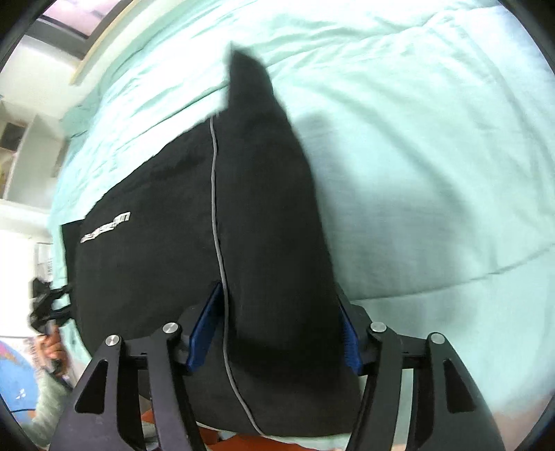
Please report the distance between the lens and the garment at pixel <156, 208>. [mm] 152 millimeters
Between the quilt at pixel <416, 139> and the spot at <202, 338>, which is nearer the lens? the spot at <202, 338>
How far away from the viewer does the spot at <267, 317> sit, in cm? 9.5 centimeters
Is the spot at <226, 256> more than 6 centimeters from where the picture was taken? yes
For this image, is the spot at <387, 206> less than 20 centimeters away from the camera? yes
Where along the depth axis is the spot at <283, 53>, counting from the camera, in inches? 8.8 inches
